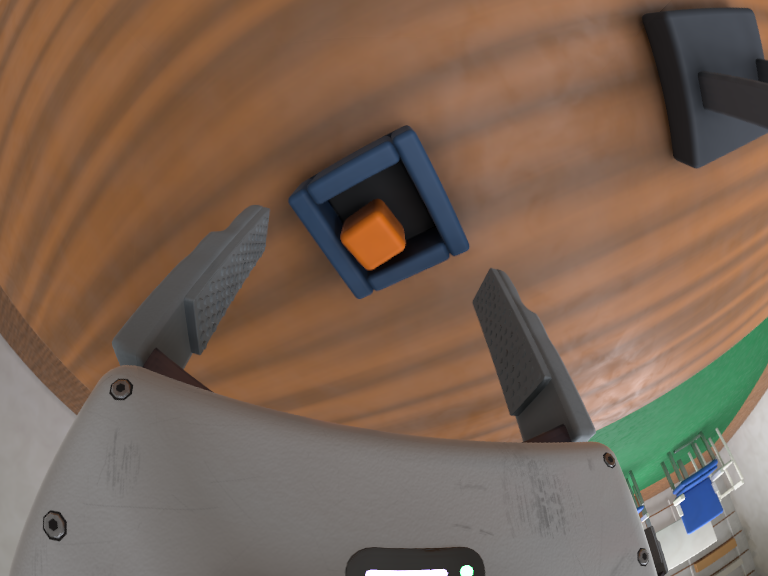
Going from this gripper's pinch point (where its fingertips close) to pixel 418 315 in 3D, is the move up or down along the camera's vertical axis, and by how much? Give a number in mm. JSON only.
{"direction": "down", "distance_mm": 34}

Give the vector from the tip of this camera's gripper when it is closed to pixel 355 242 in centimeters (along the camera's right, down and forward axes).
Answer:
(-1.2, -0.9, 1.1)

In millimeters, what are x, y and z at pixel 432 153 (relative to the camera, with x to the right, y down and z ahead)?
(27, -75, 166)

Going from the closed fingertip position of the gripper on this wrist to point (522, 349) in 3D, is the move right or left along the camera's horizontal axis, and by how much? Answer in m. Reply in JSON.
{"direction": "right", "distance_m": 0.053}

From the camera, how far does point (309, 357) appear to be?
0.838 ft

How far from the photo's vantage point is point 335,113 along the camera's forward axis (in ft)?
0.504

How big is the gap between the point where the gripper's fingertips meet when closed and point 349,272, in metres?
0.034

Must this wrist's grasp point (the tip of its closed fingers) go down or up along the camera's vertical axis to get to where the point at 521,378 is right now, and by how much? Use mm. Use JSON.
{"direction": "down", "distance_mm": 45}

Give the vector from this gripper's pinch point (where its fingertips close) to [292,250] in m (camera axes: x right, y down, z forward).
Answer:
(-0.057, -0.010, 0.055)

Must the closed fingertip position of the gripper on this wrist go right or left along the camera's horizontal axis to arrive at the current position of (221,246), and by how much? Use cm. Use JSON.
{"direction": "left", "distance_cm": 5.1}

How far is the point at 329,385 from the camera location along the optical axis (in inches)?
10.86

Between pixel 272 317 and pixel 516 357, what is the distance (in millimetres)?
181

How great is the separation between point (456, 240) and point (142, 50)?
22.8 centimetres

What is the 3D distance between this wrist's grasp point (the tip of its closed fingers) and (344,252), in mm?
30

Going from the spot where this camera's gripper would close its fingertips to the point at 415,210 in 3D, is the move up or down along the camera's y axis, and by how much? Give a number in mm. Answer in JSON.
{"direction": "up", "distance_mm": 29}

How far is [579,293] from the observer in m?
0.220

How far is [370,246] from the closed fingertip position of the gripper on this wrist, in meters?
0.015

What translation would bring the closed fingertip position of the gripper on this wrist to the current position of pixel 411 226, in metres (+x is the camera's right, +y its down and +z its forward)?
(0.018, -0.021, 0.034)

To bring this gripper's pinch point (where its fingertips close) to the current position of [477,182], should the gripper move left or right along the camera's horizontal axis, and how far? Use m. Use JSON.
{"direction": "right", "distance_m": 0.057}

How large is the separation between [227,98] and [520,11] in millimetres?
171
